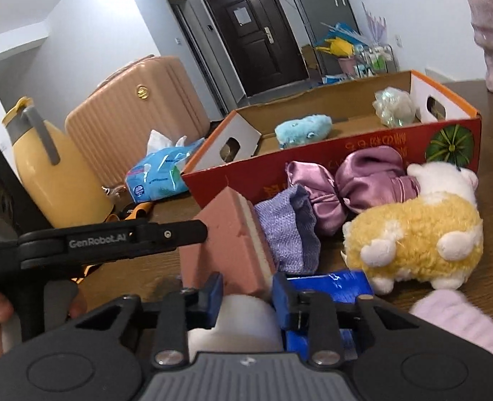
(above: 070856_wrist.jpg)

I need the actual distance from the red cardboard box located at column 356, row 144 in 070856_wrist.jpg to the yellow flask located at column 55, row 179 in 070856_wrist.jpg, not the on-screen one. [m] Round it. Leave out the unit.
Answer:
0.49
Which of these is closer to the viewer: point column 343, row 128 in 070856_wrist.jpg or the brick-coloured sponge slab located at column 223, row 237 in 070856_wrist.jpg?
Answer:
brick-coloured sponge slab located at column 223, row 237 in 070856_wrist.jpg
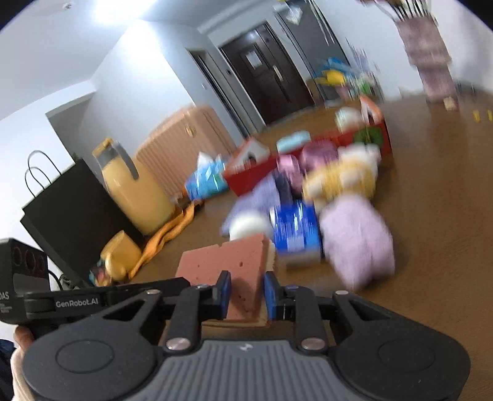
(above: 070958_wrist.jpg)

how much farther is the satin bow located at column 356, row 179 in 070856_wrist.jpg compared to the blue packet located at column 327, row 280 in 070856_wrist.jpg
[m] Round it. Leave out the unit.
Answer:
0.04
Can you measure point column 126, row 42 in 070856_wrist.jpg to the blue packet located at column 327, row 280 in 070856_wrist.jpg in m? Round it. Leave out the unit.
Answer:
3.02
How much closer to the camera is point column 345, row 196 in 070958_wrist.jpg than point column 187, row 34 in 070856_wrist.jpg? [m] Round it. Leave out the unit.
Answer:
2.87
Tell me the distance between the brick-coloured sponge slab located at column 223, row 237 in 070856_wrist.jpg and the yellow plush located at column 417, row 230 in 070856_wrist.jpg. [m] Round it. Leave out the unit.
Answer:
0.13
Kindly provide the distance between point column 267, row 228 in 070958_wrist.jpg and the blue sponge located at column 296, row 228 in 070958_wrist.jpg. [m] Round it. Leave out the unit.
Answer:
0.04
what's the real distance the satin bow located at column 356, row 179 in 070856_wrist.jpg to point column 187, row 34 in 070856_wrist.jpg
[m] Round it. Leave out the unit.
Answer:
3.82
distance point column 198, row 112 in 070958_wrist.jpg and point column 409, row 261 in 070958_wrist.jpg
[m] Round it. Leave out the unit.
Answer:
0.65
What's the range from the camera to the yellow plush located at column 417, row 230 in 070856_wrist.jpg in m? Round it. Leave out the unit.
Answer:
0.14
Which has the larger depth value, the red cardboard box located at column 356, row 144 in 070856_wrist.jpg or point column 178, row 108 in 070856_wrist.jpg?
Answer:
point column 178, row 108 in 070856_wrist.jpg
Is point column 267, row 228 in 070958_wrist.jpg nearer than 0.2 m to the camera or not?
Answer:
no
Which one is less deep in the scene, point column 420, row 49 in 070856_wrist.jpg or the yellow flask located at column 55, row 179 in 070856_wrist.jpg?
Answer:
yellow flask located at column 55, row 179 in 070856_wrist.jpg
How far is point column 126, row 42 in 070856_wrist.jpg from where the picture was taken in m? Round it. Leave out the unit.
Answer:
2.26
